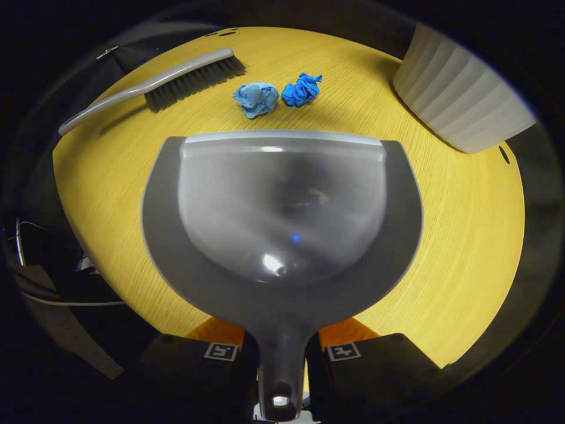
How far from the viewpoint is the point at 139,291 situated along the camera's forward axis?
4.57 inches

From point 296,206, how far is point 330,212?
0.078 ft

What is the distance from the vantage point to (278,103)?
0.485ft

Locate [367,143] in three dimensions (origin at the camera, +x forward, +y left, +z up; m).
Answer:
(0.126, -0.065, 0.059)

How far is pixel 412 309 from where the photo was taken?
115 millimetres

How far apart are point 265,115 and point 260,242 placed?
0.397 ft

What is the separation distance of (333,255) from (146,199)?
0.434 feet

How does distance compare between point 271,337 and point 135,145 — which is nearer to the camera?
point 271,337

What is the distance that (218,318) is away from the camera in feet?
0.28

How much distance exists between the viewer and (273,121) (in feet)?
0.47

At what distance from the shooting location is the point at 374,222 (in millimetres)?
124

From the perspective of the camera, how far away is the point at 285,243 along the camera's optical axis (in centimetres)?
12.2

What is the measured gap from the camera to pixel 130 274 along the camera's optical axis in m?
0.12

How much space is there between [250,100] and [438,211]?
0.19 meters

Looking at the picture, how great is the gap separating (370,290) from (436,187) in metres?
0.13

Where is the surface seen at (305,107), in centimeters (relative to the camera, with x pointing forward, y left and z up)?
(14.8, -2.1, 10.9)

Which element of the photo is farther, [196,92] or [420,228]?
[196,92]

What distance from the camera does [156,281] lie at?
0.12m

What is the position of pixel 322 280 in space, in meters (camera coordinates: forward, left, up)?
(0.117, -0.027, -0.052)

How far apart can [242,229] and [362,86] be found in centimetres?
21.7

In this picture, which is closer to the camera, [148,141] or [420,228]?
[420,228]
